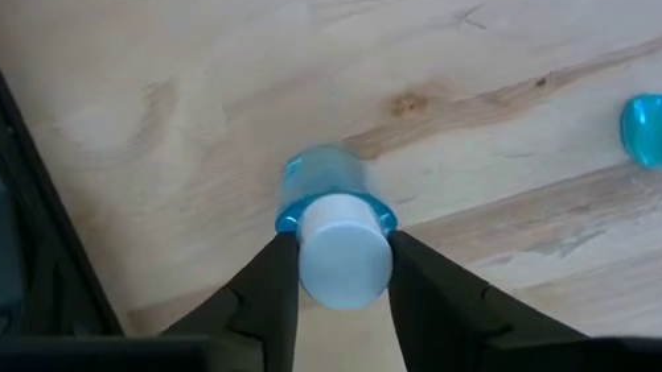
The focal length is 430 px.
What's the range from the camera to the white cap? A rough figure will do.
approx. 9 cm
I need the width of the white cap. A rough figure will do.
approx. 2 cm
